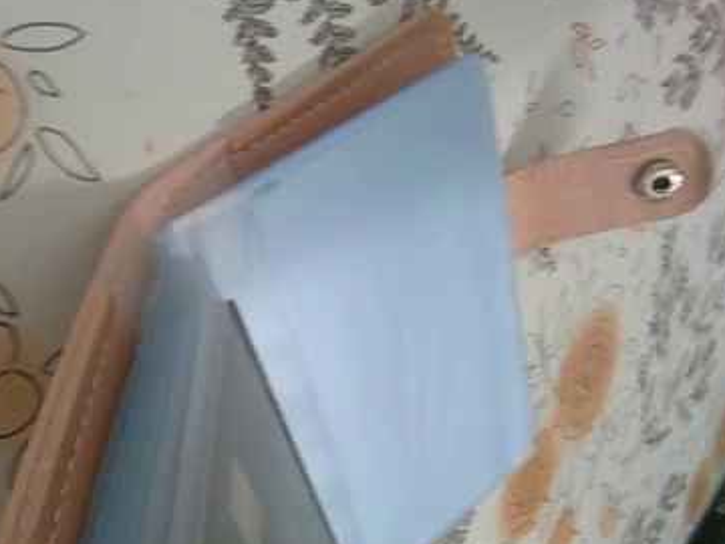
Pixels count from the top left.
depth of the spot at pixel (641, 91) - 240 mm
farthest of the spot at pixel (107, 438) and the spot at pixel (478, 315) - the spot at pixel (478, 315)
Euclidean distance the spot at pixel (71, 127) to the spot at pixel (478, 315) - 91 mm
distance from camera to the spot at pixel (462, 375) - 162 mm
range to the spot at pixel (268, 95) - 127 mm
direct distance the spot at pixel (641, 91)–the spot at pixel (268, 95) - 148 mm
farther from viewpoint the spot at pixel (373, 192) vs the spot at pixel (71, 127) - the spot at pixel (373, 192)
